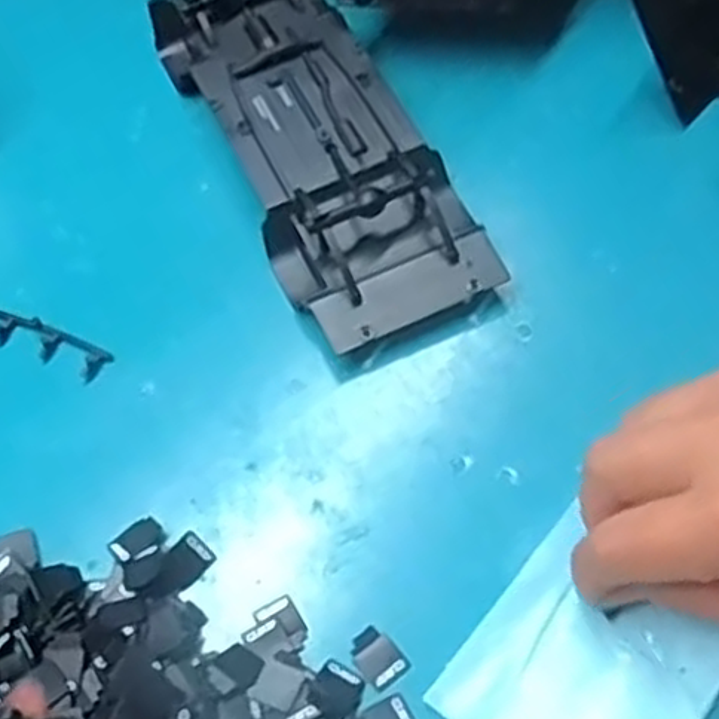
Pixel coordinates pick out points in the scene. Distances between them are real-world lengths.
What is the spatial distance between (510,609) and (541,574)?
0.052ft

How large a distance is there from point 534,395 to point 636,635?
9.3 centimetres

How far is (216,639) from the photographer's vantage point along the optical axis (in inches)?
12.03

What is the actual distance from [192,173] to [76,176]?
0.163ft

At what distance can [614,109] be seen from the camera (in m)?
0.405

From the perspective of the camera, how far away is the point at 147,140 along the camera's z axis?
41.7 centimetres

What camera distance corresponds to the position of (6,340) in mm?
369

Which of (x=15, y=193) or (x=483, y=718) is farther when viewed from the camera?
(x=15, y=193)

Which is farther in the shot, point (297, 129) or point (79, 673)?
point (297, 129)

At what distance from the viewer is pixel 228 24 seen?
1.367 ft

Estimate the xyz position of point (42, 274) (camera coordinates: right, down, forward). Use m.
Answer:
(-0.127, -0.033, 0.384)

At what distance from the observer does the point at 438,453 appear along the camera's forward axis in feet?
1.102

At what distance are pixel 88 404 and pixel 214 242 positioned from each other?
8.2 cm

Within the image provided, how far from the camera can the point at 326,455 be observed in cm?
33.7

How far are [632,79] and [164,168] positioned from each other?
0.196 m

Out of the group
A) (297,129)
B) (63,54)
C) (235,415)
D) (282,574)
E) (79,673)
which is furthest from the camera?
(63,54)

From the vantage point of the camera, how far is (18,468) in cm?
34.1

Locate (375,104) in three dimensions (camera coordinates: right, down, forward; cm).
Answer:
(0.6, -10.0, 39.2)

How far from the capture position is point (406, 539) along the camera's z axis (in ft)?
1.049

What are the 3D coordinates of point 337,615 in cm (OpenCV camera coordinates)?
(-0.7, 8.5, 30.6)

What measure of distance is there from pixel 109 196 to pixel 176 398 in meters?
0.103

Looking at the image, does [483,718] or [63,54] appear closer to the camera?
[483,718]

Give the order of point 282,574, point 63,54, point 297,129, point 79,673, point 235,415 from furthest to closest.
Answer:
point 63,54
point 297,129
point 235,415
point 282,574
point 79,673
